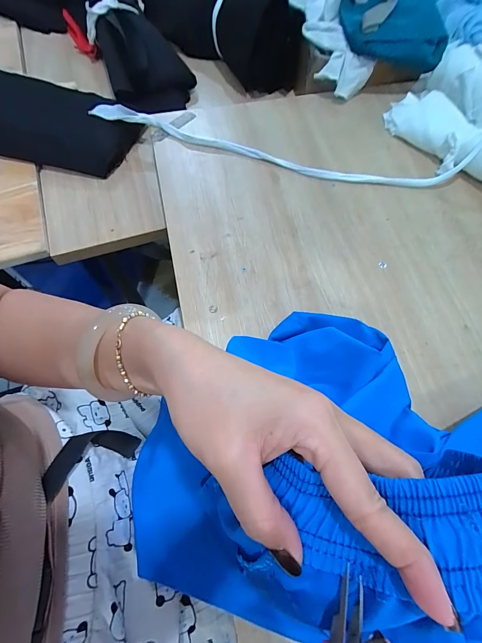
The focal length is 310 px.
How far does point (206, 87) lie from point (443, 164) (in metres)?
0.511

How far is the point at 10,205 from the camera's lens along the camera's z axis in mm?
549

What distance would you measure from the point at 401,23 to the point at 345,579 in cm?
81.1

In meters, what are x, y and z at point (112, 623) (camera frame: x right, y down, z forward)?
(-0.112, 0.266, 0.273)

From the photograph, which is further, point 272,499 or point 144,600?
point 144,600

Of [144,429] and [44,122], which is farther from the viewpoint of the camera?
[44,122]

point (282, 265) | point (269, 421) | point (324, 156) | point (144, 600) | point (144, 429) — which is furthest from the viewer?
point (324, 156)

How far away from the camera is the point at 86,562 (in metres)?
0.271

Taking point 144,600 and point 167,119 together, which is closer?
point 144,600

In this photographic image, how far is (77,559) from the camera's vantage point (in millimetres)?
269

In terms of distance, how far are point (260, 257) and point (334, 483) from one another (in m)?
0.374

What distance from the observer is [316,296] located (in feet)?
1.455

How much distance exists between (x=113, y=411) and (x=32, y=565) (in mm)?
158

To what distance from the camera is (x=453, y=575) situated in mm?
120

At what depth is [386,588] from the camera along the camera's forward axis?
0.424 feet

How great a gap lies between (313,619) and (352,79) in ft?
2.498

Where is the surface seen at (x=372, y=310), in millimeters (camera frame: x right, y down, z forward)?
(184, -15, 436)

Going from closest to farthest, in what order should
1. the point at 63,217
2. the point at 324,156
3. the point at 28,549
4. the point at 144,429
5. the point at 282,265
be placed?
the point at 28,549 → the point at 144,429 → the point at 282,265 → the point at 63,217 → the point at 324,156

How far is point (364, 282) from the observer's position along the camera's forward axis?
457 mm

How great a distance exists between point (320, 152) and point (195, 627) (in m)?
0.746

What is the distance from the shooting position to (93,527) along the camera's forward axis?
0.281m

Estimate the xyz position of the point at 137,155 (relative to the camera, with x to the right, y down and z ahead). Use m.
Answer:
(-0.202, -0.325, 0.627)

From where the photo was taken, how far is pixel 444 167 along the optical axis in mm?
526
